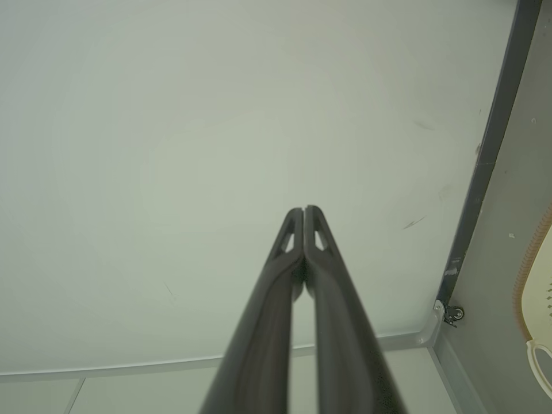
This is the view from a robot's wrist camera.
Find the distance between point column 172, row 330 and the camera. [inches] 34.7 inches.
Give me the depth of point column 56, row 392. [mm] 915 millimeters.
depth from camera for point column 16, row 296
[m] 0.770 meters.
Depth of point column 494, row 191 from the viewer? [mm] 606 millimeters.
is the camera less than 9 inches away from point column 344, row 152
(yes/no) No.
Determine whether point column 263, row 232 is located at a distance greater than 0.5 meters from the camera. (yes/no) Yes.
